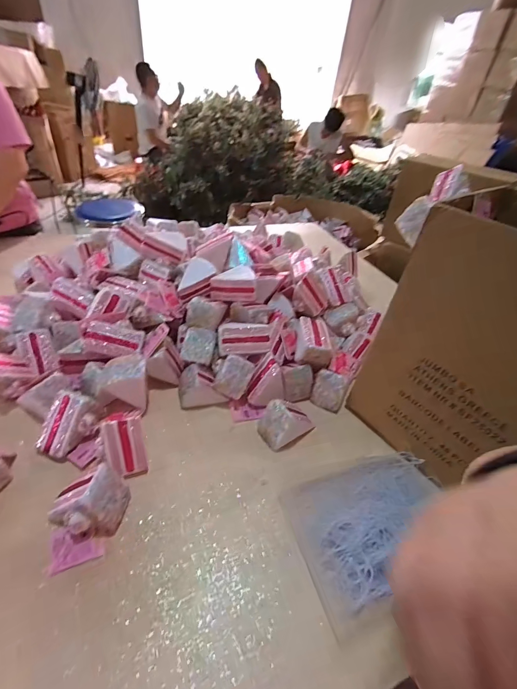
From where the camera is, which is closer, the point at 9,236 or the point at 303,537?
the point at 303,537

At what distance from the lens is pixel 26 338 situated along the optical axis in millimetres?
565

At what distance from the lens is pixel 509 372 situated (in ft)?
1.106

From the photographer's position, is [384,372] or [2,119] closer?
[384,372]

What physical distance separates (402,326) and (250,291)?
0.931 ft

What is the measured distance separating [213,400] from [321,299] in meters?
0.320

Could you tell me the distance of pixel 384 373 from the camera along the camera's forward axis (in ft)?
1.783

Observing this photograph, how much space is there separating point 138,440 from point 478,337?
17.49 inches

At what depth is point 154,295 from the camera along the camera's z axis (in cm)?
59.9

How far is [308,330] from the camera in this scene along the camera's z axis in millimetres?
585

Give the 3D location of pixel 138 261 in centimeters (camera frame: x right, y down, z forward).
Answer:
(-25.4, -17.6, 67.2)

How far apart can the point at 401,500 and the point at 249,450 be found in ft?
0.757

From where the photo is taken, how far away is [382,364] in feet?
1.782

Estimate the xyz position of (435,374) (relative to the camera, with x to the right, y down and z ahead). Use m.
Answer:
(0.238, 0.041, 0.425)

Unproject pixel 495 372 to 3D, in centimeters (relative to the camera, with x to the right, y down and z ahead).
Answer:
(26.7, 3.1, 35.7)

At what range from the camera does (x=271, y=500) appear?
45.0 cm

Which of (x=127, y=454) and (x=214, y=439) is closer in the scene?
(x=127, y=454)

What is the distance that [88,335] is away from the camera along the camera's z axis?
53.0 centimetres

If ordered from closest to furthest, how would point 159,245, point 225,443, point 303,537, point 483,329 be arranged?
point 483,329 → point 303,537 → point 225,443 → point 159,245

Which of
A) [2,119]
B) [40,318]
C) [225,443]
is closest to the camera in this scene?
[225,443]

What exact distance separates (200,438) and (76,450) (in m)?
0.181

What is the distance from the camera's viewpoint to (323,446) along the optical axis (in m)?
0.514

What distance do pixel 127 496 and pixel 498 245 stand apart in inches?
20.32
